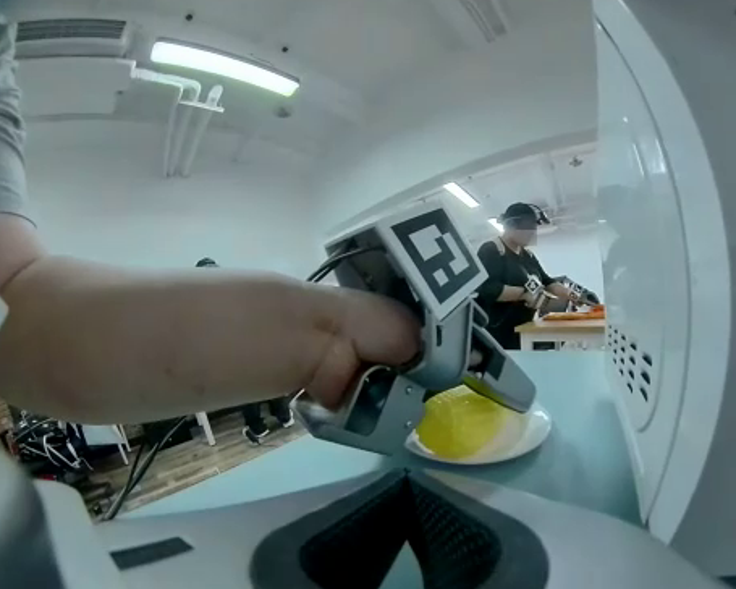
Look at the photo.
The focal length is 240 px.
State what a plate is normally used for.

A plate is normally used for holding or serving food.

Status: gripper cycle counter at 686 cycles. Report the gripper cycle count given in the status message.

The gripper cycle counter is at 686 cycles.

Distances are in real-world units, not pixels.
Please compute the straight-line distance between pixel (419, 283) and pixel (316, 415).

98 millimeters

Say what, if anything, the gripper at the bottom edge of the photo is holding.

The gripper at the bottom edge isn't holding anything.

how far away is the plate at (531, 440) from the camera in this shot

156 millimeters

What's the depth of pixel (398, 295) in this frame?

151 millimeters

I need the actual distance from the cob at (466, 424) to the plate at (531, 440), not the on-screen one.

64 millimeters

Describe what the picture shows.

A person's arm works a hand-held gripper with a black-and-white marker over a white plate with something yellow on it, while another person in dark clothes and a cap works at a table in the background.

